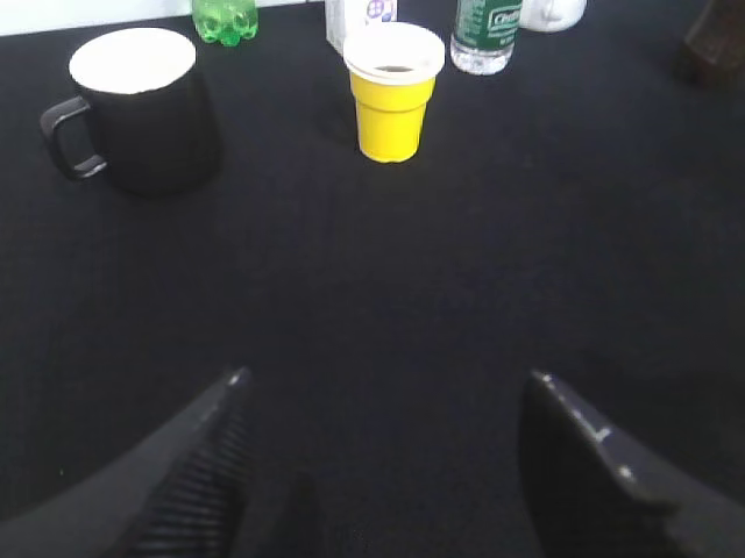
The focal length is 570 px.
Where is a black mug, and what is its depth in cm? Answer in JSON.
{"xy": [140, 105], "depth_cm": 36.6}
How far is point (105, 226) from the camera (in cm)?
39.7
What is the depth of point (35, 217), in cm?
40.1
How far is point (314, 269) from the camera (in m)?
0.38
